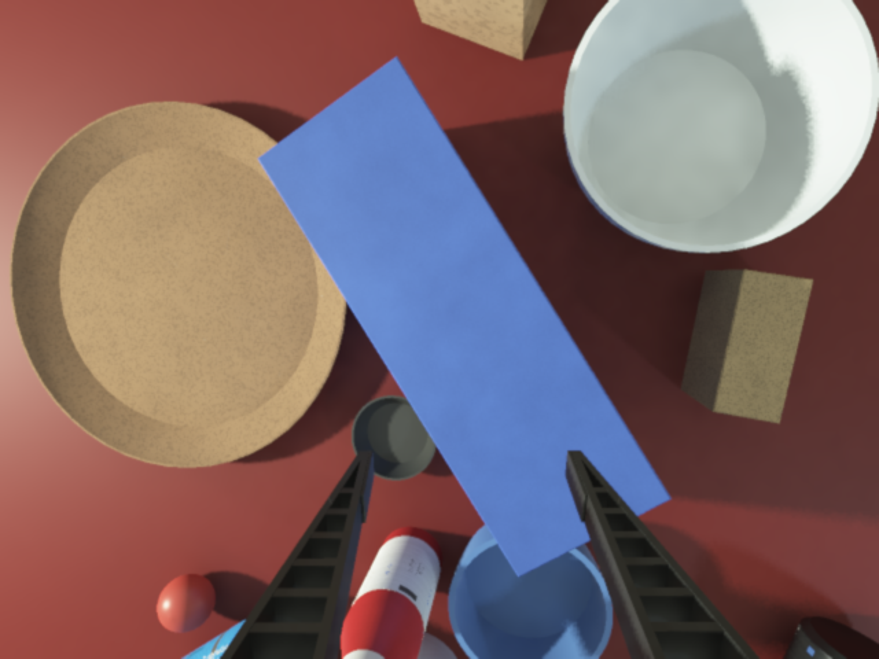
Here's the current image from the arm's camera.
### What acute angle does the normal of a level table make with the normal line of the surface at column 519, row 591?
Roughly 0 degrees.

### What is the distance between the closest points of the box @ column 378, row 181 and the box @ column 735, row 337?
Roughly 2 in.

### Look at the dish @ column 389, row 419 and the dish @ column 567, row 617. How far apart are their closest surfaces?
Roughly 2 in.

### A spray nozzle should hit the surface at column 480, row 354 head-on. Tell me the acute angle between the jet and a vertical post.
Roughly 0 degrees.

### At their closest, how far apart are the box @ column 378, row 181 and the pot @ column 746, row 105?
Roughly 2 in.

